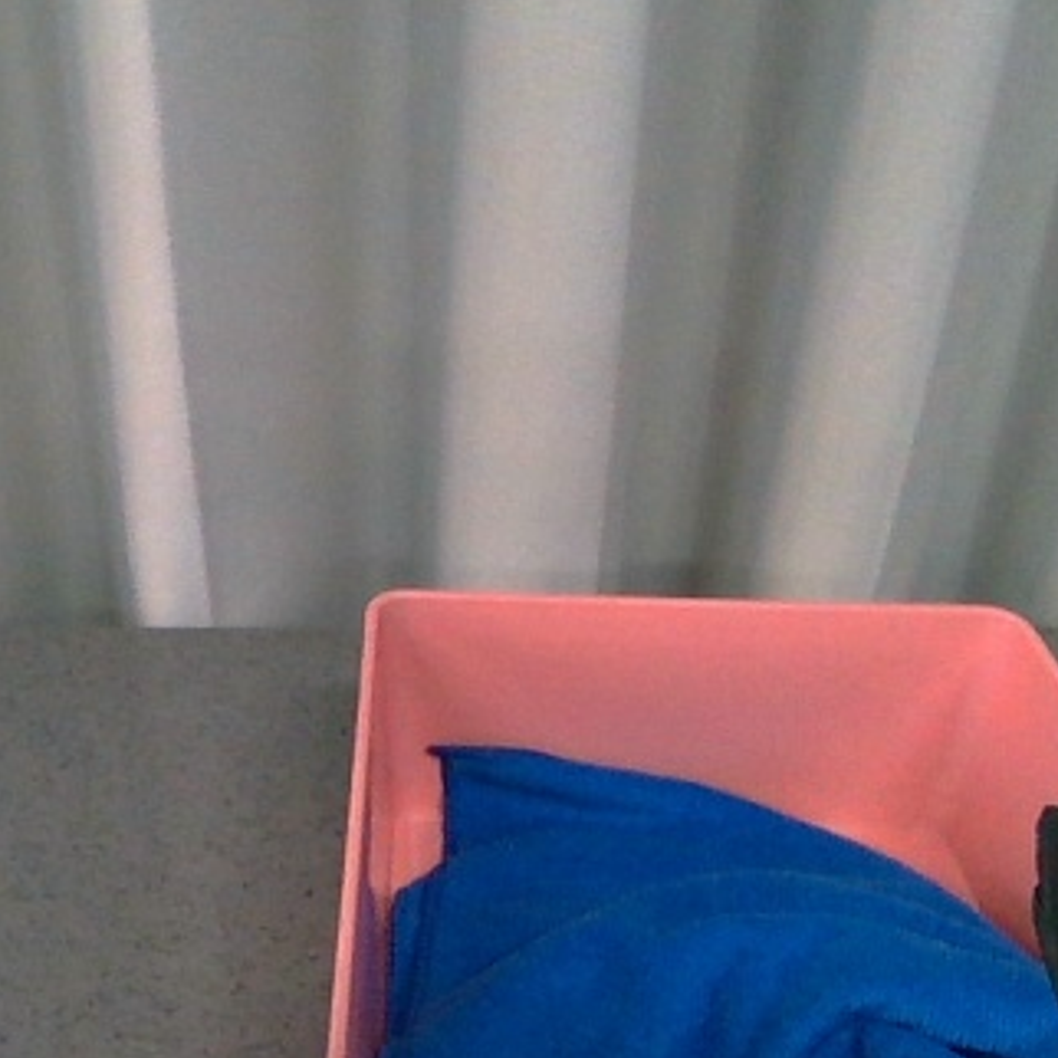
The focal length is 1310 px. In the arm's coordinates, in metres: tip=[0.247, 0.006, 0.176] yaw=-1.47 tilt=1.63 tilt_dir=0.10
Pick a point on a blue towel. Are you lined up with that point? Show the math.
Blue towel: at (724, 1049)
Where the gripper would land if lowered straight down: below the picture
Gap right in the picture ≈ 0.091 m
Gap up in the picture ≈ 0.191 m
Picture right, in the arm's axes = (cos(yaw), sin(yaw)) = (cos(-1.47), sin(-1.47)) = (0.101, -0.995)
Picture up, in the arm's axes = (-sin(yaw), cos(yaw)) = (0.995, 0.101)
Move = gap right × picture right + gap up × picture up = 0.091 × (0.101, -0.995) + 0.191 × (0.995, 0.101) = (0.199, -0.071) m
Goal = tip + move = (0.247, 0.006) + (0.199, -0.071) = (0.446, -0.065) m
Distance to move = √(0.199² + (-0.071)²) = 0.211 m
Lined up (within 0.02 m)? 0.211 ≥ 0.02, so no
